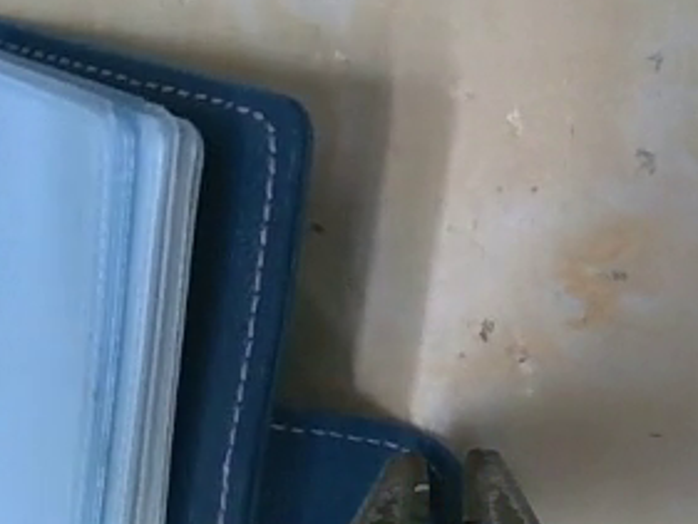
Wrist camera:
<question>What distance separates point [267, 185] from the camera? Give it in inches.</question>
<answer>The range from the camera to point [267, 185] is 5.3 inches.</answer>
<question>At what distance from the camera does point [391, 497] appear? Give it in inches.</question>
<answer>Point [391, 497] lies at roughly 4.7 inches from the camera.</answer>
<question>Let me know the depth of point [48, 172]. Give it in inches.</question>
<answer>Point [48, 172] sits 5.4 inches from the camera.</answer>
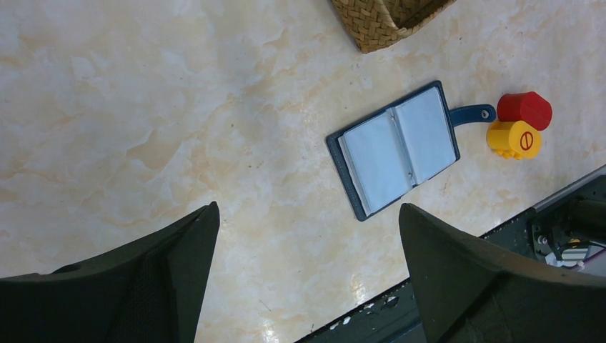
<question>What distance separates point [524, 299] from the camera? Give it in inches.</question>
<answer>The range from the camera to point [524, 299] is 2.4 inches.</answer>
<question>At what distance from the camera does point [23, 123] appear? Give it in inches.</question>
<answer>Point [23, 123] lies at roughly 8.9 inches from the camera.</answer>
<question>Let me know the depth of point [451, 39]. Give it in inches.</question>
<answer>Point [451, 39] sits 14.1 inches from the camera.</answer>
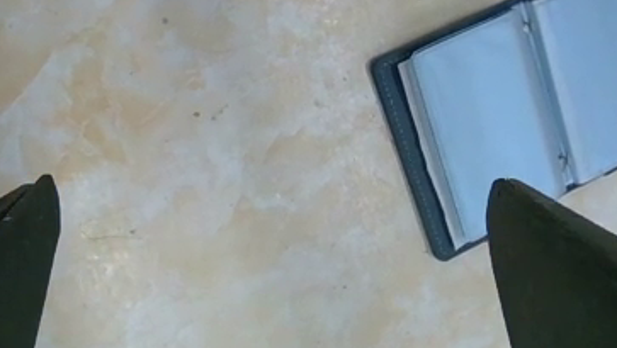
<question>What distance separates point [502, 218] from the camera? Give it in inches.</question>
<answer>The range from the camera to point [502, 218] is 5.6 inches.</answer>
<question>At what distance from the camera does point [174, 134] appear? Give it in inches.</question>
<answer>Point [174, 134] lies at roughly 12.1 inches from the camera.</answer>
<question>Let me know the depth of point [367, 330]. Give it in inches.</question>
<answer>Point [367, 330] sits 14.1 inches from the camera.</answer>
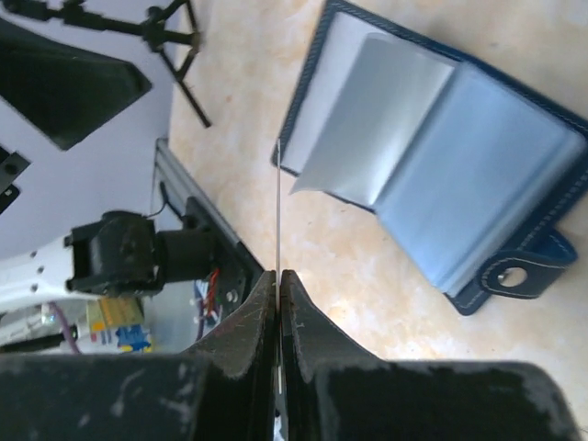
<question>What distance separates point [237, 73] from the camera? Give it in inches.</question>
<answer>The range from the camera to point [237, 73] is 16.6 inches.</answer>
<question>At what distance from the camera does point [113, 33] appear? Give it in inches.</question>
<answer>Point [113, 33] lies at roughly 23.3 inches from the camera.</answer>
<question>Let me know the depth of point [50, 257]. Give it in inches.</question>
<answer>Point [50, 257] sits 15.8 inches from the camera.</answer>
